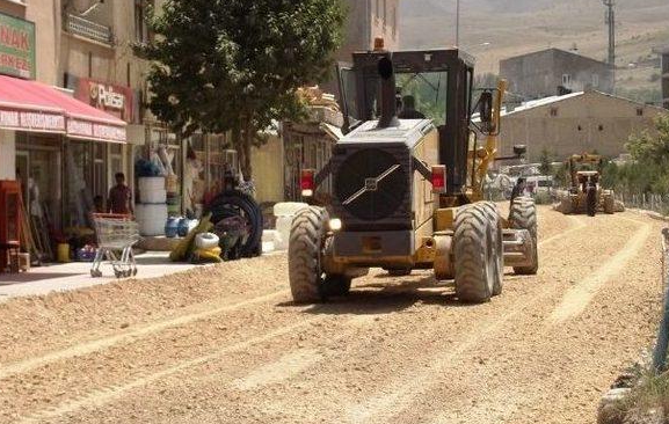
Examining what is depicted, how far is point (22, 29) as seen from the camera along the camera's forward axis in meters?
22.9

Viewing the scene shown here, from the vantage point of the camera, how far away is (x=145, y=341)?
13054 millimetres

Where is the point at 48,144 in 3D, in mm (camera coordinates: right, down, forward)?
(-5536, -1311, 25156)

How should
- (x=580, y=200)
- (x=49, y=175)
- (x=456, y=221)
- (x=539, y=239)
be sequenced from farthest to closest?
(x=580, y=200) → (x=539, y=239) → (x=49, y=175) → (x=456, y=221)

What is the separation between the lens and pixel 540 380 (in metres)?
10.4

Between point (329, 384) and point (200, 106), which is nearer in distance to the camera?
point (329, 384)

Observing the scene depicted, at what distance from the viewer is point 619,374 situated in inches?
400

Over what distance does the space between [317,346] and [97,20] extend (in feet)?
55.2

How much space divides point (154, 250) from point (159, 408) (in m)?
18.3

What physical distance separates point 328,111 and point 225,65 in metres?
12.2

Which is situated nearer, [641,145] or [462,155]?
[462,155]

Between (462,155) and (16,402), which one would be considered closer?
(16,402)

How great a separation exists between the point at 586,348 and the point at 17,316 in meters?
6.71

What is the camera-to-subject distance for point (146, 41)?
2984cm

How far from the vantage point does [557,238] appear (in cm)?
3389

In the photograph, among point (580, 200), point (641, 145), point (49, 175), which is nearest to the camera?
point (49, 175)

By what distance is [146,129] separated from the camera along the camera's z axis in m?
29.4

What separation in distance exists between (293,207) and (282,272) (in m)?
7.09

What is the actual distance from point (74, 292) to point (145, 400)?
774cm

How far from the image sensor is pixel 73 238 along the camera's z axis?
81.3ft

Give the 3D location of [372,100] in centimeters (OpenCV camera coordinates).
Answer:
(51, -149, 1729)

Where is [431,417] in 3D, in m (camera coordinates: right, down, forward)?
(0.67, 1.42, 8.99)

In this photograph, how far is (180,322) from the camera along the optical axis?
1502 centimetres
